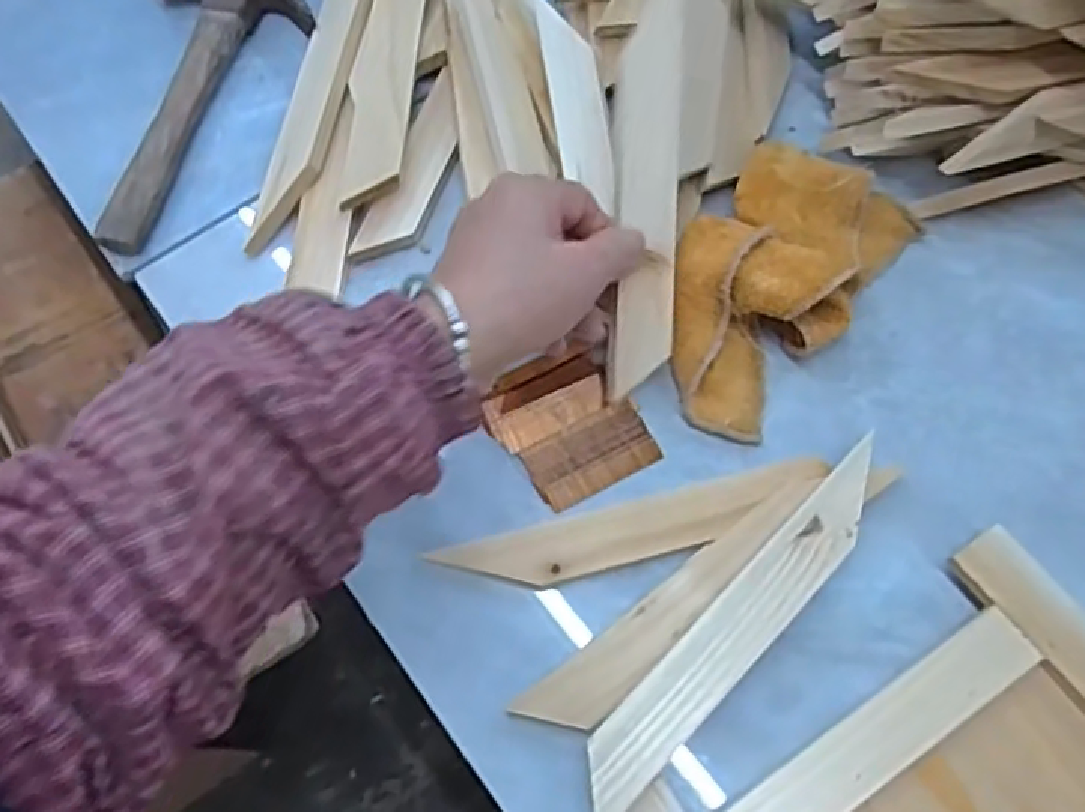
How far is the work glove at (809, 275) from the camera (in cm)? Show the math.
Opposite edges: (868, 175), (682, 410)
True size ≈ 14.5 cm
Size in the image = √((868 − 682)² + (410 − 175)²) = 300 px
Focal length ≈ 890 px
Distance from the camera = focal length × true size / size in the image = 890 × 14.5 / 300 = 43.0 cm
